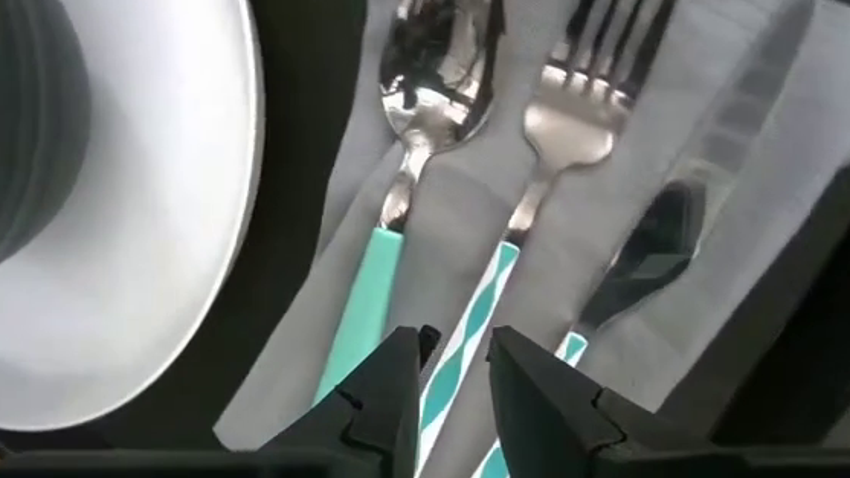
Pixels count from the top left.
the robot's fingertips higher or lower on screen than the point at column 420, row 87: lower
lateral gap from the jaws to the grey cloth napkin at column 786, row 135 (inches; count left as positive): -4
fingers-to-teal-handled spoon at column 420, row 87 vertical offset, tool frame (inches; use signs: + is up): +2
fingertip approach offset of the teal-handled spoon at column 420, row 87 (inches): 3
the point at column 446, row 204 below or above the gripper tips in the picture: above
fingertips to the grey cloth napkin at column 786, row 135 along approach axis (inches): 2
